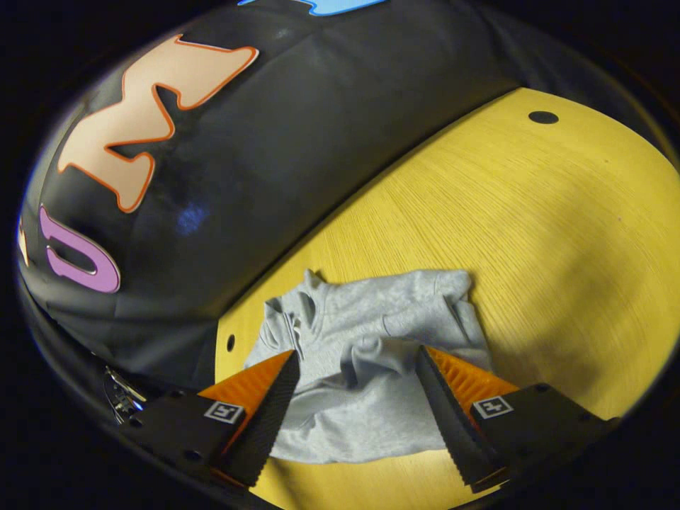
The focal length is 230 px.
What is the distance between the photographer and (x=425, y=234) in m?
0.259

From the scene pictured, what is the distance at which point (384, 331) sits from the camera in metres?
0.213

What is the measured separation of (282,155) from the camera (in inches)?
11.48

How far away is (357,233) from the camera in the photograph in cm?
35.3

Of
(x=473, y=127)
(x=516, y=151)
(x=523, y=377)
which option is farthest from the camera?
(x=473, y=127)

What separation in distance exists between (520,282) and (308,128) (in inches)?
12.80

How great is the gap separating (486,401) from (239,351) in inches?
21.26

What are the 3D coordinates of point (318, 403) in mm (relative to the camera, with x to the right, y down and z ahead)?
(-25, 162, 176)

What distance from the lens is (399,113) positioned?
276 millimetres

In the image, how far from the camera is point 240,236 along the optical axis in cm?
38.3

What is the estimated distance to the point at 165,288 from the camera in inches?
15.82

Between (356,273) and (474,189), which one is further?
(356,273)

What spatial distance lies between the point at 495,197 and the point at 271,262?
0.427 m

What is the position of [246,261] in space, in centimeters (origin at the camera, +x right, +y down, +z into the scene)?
(-19.1, 1.3, 43.4)

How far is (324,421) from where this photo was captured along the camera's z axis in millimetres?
177

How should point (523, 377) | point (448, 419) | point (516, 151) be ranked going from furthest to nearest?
point (516, 151), point (523, 377), point (448, 419)

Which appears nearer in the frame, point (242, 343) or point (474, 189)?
point (474, 189)

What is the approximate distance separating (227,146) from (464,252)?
343 mm

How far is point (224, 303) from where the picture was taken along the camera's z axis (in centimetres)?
51.6

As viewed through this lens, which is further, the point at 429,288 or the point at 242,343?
the point at 242,343

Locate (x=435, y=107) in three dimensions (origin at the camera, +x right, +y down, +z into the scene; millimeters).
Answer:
(150, -282, 277)

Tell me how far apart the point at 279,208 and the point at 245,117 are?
181 mm

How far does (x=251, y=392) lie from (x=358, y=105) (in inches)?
14.04
